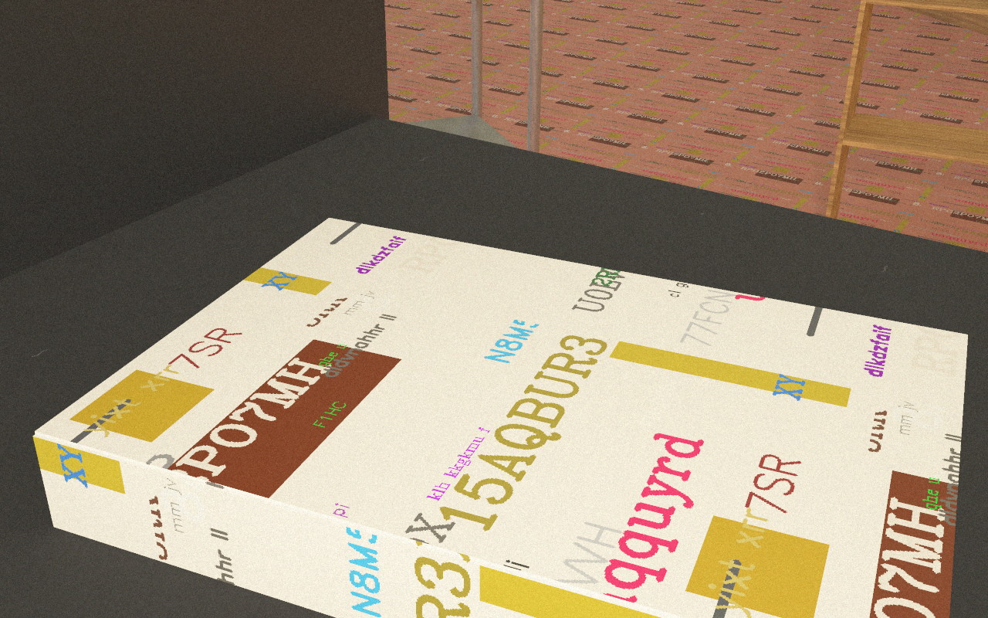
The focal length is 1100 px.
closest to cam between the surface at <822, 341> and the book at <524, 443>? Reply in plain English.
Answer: The book at <524, 443>, by the look of it.
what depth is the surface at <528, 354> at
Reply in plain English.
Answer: Roughly 350 mm.
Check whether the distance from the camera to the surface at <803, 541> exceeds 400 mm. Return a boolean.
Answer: False
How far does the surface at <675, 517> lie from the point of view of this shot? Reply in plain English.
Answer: Approximately 278 mm.
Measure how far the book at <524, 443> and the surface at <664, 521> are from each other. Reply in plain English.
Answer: Around 48 mm, point to point.
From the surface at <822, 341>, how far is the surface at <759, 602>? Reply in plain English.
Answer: Around 129 mm, point to point.
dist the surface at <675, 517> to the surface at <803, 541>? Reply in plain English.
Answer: Just about 32 mm.
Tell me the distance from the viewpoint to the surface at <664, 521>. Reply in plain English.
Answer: I'd estimate 277 mm.
